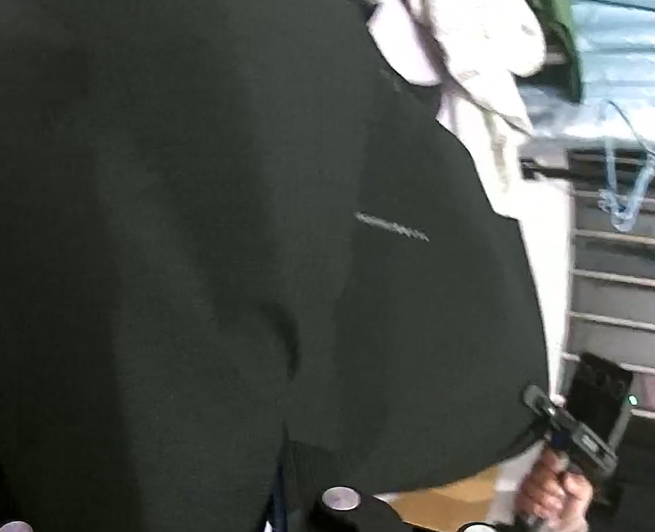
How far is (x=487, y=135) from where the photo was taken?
0.604 metres

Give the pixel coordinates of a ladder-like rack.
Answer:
[647,285]

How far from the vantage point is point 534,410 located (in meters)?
0.394

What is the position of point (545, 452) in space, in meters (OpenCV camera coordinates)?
(0.246, 0.191, 0.422)

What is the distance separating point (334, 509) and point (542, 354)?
1.311 ft

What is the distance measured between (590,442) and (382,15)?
0.489m

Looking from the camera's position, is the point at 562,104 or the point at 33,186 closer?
the point at 33,186

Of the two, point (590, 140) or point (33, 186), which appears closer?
point (33, 186)

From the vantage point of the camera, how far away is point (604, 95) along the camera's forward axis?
112.3 centimetres

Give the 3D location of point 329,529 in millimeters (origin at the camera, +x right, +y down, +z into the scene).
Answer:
(2, 48, 74)

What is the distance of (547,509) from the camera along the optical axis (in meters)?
0.402

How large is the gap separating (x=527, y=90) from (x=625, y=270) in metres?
0.663

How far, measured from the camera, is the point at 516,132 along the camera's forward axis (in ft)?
2.070

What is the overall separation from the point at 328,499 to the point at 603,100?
1457 mm

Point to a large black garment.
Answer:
(142,210)

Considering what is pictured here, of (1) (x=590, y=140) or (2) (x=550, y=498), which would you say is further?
(1) (x=590, y=140)

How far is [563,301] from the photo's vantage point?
1276 mm

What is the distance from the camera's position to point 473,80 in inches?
20.82

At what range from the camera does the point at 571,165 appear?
1.260 metres
